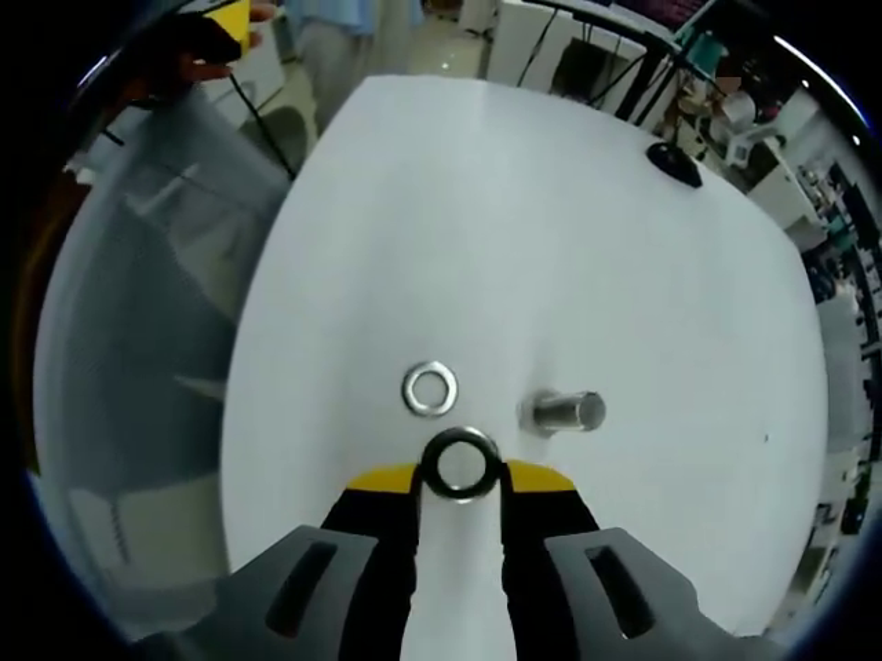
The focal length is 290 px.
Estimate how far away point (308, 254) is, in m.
0.200
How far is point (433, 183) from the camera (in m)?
0.226
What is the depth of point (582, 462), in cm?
17.4
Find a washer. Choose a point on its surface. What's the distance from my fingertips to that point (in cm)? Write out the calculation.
Where the fingertips would meet: pixel (460, 470), depth ≈ 12.5 cm
Washer: pixel (436, 368), depth ≈ 18.4 cm
Ahead = object depth - fingertip depth = 18.4 - 12.5 = 5.9 cm
Right of the fingertips ≈ -1.4 cm
Down from the fingertips ≈ -4.2 cm
Distance = √(ahead² + right² + down²) = √(5.9² + (-1.4)² + (-4.2)²) = 7.4 cm
